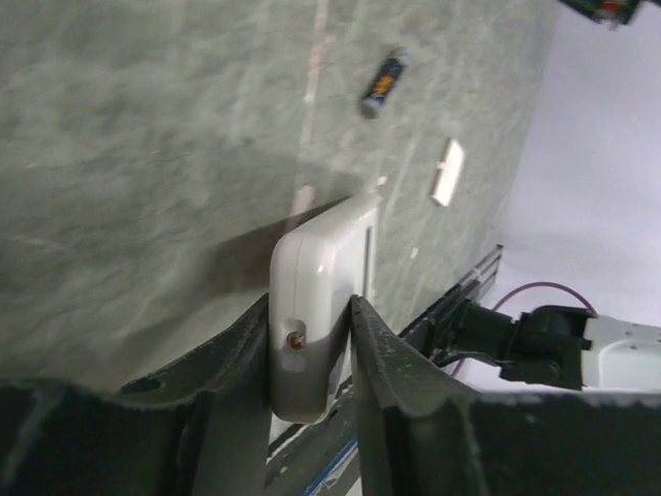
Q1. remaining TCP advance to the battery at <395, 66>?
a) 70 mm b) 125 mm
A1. b

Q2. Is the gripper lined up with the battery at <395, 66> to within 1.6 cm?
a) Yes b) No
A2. b

